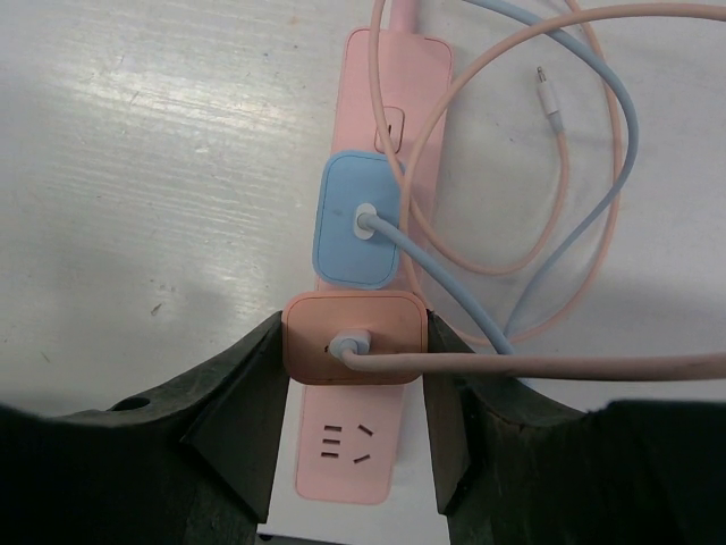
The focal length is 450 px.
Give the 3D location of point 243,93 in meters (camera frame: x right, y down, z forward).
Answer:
(-0.058, -0.079, 0.199)

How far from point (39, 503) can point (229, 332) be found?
0.576ft

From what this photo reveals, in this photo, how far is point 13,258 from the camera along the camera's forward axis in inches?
8.04

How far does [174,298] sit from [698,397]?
27.2cm

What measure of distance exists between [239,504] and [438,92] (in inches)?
6.06

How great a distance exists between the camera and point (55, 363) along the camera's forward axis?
21.2 cm

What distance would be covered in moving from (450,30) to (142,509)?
209mm

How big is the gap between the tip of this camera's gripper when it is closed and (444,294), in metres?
0.078

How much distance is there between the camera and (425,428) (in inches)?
8.90

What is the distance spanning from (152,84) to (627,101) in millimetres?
218

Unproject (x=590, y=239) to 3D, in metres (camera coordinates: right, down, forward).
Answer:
(0.106, -0.015, 0.216)

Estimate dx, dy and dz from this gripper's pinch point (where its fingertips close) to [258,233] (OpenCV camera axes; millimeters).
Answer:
(-48, -36, 59)

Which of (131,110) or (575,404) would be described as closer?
(131,110)

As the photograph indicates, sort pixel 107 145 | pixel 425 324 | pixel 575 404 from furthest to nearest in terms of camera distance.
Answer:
pixel 575 404 → pixel 107 145 → pixel 425 324

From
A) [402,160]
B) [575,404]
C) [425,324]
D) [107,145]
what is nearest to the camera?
[425,324]

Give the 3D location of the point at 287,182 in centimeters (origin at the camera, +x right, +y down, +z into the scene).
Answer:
(-3.9, -4.1, 20.5)

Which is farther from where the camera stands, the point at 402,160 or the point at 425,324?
the point at 402,160

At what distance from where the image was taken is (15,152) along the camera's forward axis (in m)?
0.198

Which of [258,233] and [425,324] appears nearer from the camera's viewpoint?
[425,324]

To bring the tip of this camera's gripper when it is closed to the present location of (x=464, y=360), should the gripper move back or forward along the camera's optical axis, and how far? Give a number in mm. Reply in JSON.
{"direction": "back", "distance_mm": 50}

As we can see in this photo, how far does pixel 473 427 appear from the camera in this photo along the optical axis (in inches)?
2.84

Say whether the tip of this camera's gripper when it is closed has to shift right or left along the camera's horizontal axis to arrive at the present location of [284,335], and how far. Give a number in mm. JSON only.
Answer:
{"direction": "left", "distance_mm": 20}

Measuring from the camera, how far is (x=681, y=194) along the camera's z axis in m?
0.215

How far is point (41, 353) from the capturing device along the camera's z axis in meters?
0.211

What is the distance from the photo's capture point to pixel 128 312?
0.210 meters

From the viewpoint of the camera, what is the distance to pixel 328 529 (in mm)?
232

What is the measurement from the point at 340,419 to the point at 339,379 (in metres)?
0.071
